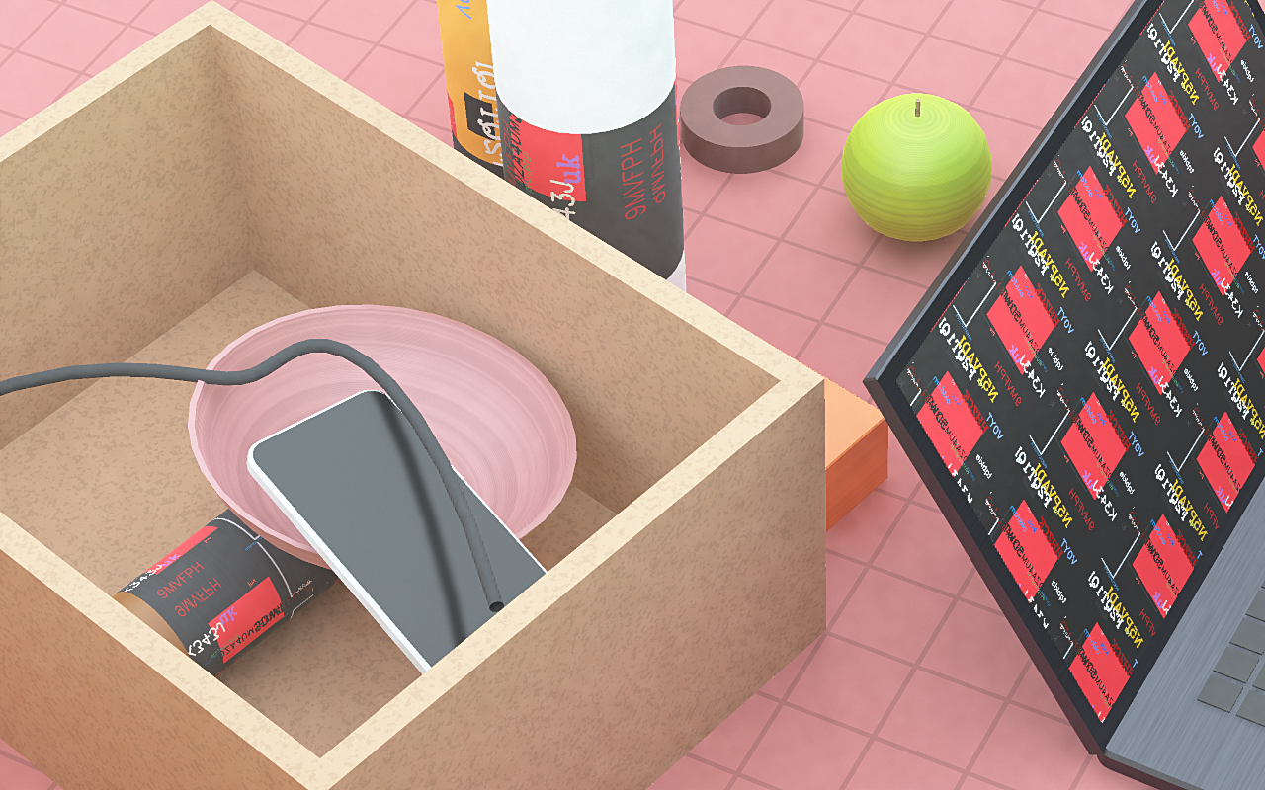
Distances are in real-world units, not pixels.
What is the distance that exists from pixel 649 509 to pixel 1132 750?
0.263 metres

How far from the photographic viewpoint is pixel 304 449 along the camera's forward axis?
57.65 inches

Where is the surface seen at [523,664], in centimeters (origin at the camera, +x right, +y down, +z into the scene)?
(-4.5, 11.0, 134.7)

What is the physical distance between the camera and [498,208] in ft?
4.959

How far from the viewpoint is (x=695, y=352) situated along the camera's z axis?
1460 mm

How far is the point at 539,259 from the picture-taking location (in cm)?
151.1

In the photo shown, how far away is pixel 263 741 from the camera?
1.298 m

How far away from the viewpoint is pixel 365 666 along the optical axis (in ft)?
5.048

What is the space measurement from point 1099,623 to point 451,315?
353 mm

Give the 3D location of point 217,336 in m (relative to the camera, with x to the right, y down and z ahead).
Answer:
(-0.214, -0.030, 1.696)

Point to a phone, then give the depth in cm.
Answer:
(389,522), 144.7 cm

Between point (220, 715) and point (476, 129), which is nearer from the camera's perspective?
point (220, 715)

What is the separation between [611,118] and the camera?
1.559 meters

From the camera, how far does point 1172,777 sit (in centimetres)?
146.1

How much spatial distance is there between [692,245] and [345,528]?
14.11 inches

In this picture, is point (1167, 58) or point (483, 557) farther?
point (1167, 58)

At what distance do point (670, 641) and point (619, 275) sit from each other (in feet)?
0.550

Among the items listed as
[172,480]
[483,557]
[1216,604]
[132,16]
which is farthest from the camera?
[132,16]
